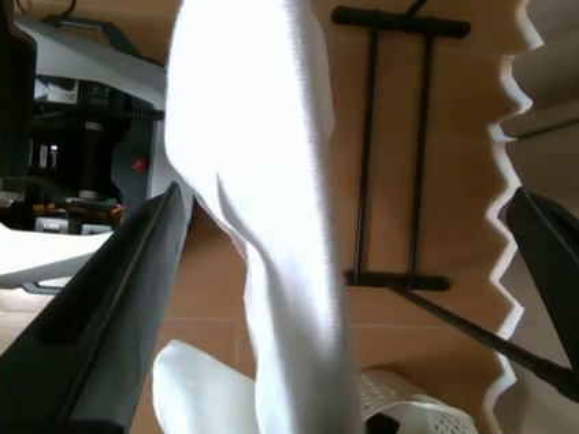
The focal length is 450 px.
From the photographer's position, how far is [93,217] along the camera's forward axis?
1021mm

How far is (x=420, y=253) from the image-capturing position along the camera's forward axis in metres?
1.22

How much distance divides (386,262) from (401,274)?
0.05m

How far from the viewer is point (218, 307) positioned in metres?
1.23

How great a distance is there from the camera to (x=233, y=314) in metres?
1.24

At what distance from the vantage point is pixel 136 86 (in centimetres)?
95.4

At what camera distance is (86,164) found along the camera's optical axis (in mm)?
983

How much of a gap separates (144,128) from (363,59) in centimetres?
59.4

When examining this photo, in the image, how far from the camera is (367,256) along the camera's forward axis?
121.0 centimetres

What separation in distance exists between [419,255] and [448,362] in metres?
0.32

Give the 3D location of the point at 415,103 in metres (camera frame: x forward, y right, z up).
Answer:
(1.197, 0.346, 0.311)

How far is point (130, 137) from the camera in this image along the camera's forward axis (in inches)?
39.31

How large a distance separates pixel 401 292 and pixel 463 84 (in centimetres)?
59.9

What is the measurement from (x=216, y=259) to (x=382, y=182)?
0.50 metres

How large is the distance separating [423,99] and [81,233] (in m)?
0.92

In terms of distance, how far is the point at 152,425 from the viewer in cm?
121.3

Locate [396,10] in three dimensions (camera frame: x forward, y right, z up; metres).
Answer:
(1.183, 0.290, 0.558)

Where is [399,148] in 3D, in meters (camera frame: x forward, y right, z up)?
(1.200, 0.301, 0.187)
